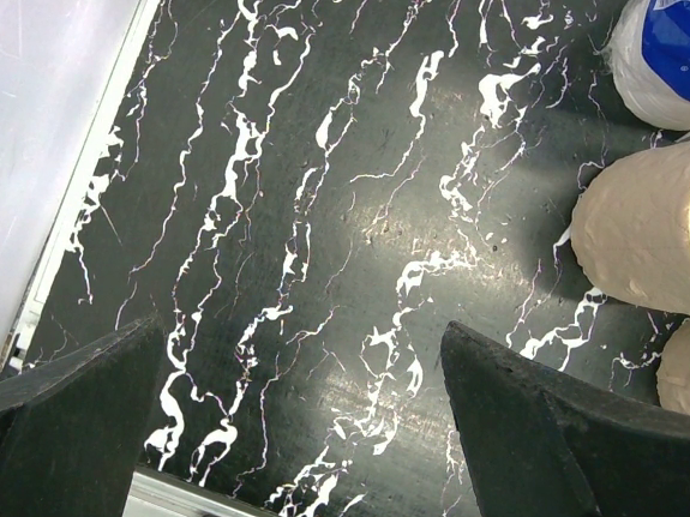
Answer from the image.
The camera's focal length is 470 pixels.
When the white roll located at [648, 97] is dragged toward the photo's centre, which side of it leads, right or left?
Left.

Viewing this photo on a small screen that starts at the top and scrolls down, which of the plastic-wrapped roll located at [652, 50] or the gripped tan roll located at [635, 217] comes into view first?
The plastic-wrapped roll.

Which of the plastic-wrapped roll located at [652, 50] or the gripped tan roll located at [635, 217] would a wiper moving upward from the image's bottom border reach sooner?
The gripped tan roll.

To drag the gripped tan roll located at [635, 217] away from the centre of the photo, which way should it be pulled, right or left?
Right.

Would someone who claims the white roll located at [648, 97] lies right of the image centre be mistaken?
No.

